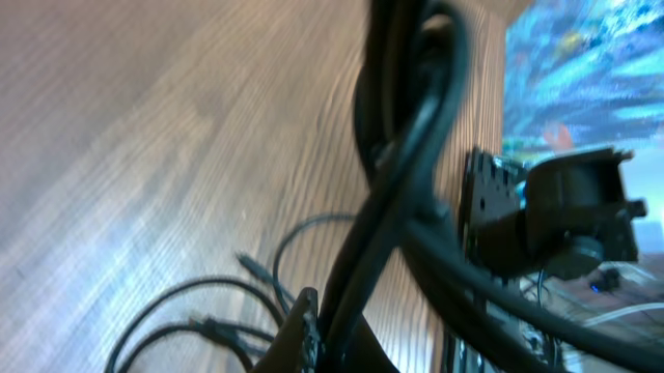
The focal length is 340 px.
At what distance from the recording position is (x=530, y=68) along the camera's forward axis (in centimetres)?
76.1

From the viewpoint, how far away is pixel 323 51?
445 millimetres

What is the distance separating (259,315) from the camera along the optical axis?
0.279 metres

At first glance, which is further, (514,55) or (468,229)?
(514,55)

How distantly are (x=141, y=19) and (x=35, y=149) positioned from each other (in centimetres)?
18.3

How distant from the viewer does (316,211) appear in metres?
0.339

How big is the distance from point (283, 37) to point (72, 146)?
0.874 feet

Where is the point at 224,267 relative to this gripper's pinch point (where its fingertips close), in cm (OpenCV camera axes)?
(-9.1, 3.5, 19.0)

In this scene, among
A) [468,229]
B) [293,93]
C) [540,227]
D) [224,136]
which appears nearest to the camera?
[540,227]

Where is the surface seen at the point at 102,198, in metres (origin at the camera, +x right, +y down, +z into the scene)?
(-0.190, 0.009, 0.275)

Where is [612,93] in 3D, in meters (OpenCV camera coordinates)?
(0.626, -0.209, 0.747)

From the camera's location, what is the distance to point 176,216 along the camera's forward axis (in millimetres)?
289

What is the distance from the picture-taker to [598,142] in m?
0.857

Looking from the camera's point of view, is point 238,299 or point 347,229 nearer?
point 238,299

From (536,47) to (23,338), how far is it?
35.68 inches

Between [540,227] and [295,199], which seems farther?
[295,199]

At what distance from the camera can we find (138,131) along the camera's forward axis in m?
0.310

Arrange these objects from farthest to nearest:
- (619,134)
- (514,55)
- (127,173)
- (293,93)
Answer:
(619,134)
(514,55)
(293,93)
(127,173)

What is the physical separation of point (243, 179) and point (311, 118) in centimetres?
11.4

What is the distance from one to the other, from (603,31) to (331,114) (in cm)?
63.1

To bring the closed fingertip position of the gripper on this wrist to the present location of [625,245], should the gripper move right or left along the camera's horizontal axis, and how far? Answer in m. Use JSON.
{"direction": "right", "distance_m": 0.205}

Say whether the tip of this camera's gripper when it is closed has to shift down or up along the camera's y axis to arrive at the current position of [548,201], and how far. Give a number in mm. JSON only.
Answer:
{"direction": "up", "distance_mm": 22}

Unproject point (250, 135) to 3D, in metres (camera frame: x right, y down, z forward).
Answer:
(-0.086, -0.054, 0.351)

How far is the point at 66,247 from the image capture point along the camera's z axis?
25.2 cm

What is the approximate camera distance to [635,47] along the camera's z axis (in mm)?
662

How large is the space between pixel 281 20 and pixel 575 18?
590 millimetres

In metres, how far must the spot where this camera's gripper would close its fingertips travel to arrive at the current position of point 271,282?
0.211
